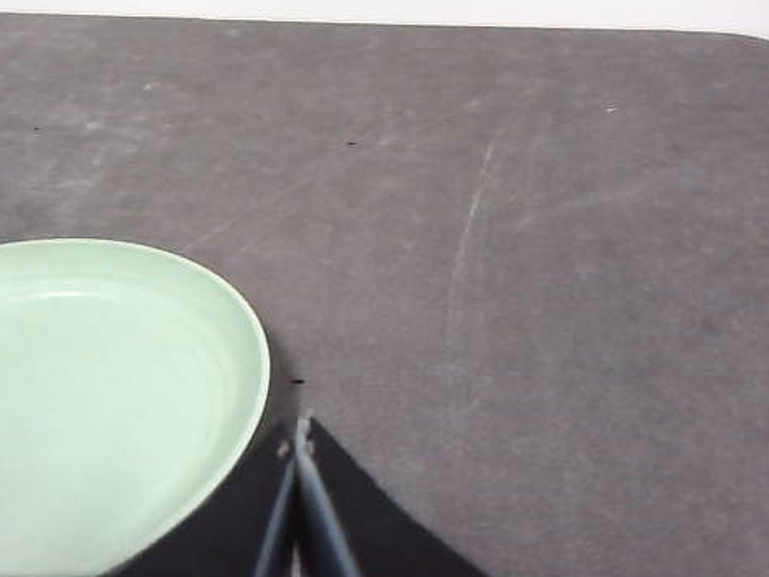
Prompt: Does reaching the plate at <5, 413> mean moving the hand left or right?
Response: left

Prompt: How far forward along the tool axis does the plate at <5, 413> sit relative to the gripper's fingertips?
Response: 15.0 centimeters

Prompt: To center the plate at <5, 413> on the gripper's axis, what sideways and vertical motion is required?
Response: 11.4 centimeters to the left, 7.6 centimeters down

